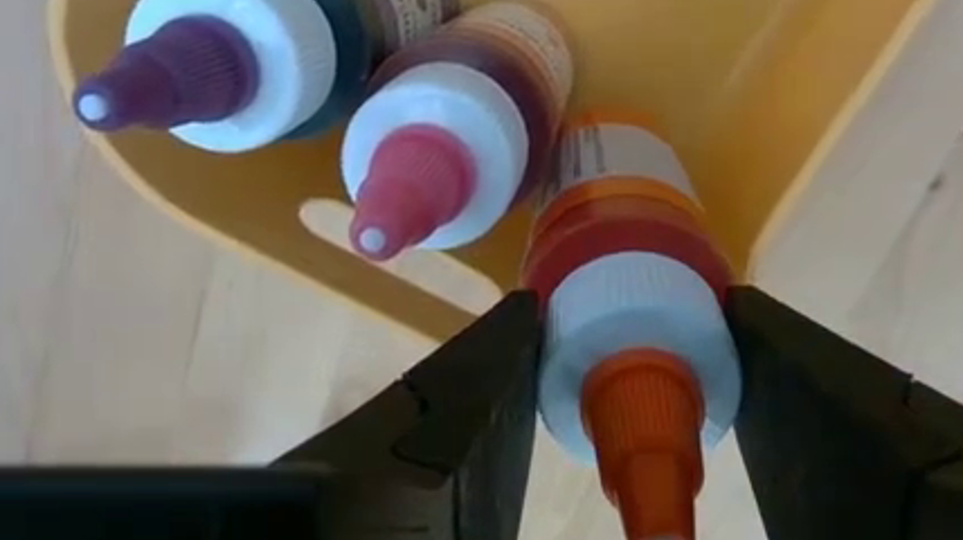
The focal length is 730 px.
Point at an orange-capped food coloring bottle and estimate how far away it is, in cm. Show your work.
Pixel: (626, 271)
Endpoints: (545, 350), (728, 333)
Size in pixels = sqrt((728 - 545)**2 + (350 - 333)**2) = 184 px
Actual size ~ 2.3 cm
Distance = focal length * actual size / size in pixels = 730 * 2.3 / 184 = 9.1 cm
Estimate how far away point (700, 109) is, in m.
0.198
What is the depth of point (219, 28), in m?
0.101
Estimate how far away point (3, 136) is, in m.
0.223
